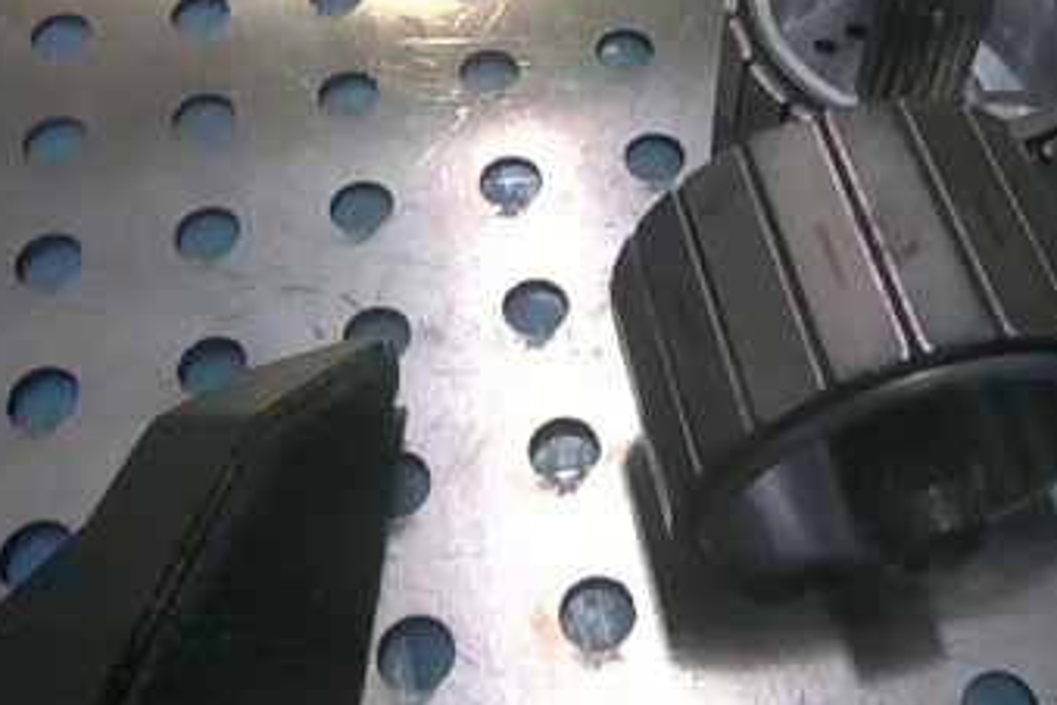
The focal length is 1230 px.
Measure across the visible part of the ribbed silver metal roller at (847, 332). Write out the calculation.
Real span ≈ 3.8 cm
Edge pixels: (752, 137), (957, 557)
Span in the image = sqrt((957 - 752)^2 + (557 - 137)^2) = 467 px
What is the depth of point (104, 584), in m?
0.066
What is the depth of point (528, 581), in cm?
10.5
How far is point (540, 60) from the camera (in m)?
0.140
